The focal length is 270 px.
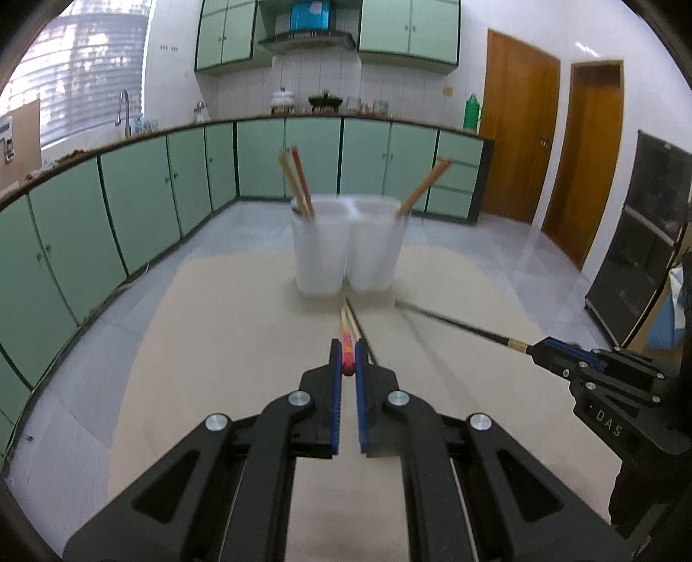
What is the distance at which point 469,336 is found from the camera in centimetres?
31.9

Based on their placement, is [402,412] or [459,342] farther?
[459,342]

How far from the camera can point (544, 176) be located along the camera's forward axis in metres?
2.136

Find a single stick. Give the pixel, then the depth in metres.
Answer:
[426, 184], 0.275 metres

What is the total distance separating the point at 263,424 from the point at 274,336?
0.247m

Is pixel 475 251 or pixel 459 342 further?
pixel 475 251

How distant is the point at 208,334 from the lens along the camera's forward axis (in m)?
0.295

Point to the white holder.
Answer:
[350, 247]

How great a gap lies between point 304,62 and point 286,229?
1782 mm

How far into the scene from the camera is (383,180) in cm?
200.1

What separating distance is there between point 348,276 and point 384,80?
2.460 m

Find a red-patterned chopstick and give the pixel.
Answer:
(347, 346)

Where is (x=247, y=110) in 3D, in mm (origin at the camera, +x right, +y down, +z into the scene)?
(-1061, -1824, 2205)

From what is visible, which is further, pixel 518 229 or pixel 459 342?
pixel 518 229

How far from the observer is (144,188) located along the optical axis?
3.526 feet

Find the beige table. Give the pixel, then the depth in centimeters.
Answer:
(216, 346), 28.1 centimeters

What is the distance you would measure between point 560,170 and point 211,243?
327.9cm

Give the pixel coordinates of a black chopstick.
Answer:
[459,325]

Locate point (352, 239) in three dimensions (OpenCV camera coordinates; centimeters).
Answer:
(0.4, -5.5, 32.9)

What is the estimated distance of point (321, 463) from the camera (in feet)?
0.612

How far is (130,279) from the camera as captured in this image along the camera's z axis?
112.0 centimetres

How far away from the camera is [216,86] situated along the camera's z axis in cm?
199.6
